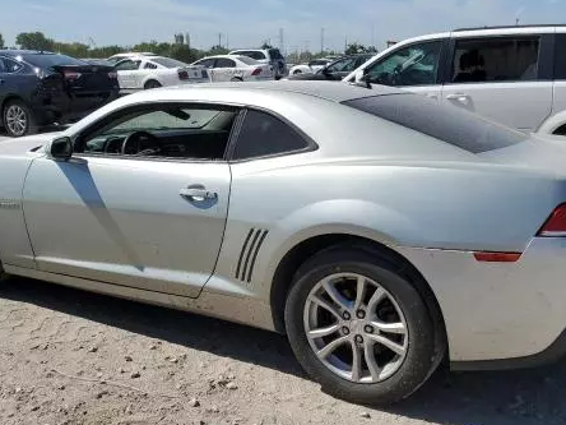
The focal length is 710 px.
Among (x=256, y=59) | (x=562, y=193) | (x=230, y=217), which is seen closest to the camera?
(x=562, y=193)

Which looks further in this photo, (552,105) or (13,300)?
(552,105)

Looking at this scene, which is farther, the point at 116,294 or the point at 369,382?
the point at 116,294

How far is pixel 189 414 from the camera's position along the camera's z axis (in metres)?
3.21

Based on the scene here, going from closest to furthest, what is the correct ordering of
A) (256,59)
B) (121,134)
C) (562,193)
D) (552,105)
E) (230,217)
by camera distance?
(562,193), (230,217), (121,134), (552,105), (256,59)

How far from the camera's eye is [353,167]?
10.4 feet

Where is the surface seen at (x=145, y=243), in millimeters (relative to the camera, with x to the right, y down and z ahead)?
(-732, 164, 3772)

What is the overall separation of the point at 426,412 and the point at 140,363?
4.96 feet

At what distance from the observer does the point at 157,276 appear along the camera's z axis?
3776mm

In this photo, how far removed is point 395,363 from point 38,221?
232 centimetres

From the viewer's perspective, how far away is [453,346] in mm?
3006

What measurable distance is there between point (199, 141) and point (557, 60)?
5072 mm

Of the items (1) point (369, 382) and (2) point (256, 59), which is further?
(2) point (256, 59)

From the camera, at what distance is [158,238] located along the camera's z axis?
3.71 m

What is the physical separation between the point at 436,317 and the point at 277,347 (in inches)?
47.1

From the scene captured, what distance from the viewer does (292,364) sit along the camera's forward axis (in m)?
3.74

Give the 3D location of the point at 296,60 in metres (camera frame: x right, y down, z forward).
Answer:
(1.33, -15.10, 70.80)

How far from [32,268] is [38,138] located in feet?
3.29

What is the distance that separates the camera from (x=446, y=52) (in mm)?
8105

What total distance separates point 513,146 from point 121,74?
23434mm

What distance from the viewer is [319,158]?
3.30 meters

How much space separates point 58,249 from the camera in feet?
13.7

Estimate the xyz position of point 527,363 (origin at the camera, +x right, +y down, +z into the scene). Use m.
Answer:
(1.02, 0.63, 2.95)
